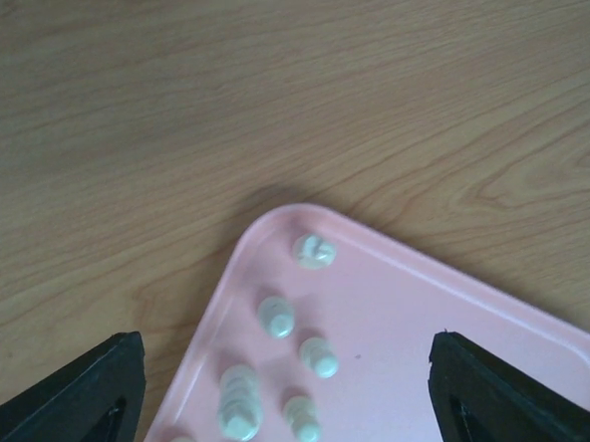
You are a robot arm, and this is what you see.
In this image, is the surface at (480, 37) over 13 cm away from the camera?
yes

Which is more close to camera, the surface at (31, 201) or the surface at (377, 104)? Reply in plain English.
It's the surface at (31, 201).

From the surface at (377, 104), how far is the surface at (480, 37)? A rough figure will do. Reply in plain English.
Looks like 8 cm.

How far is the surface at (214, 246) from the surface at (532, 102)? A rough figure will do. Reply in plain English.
I'd say 20 cm.

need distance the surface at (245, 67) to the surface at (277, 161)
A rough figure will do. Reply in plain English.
Close to 5 cm.

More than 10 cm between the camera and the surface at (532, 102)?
yes

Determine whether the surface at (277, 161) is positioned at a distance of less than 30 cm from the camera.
yes

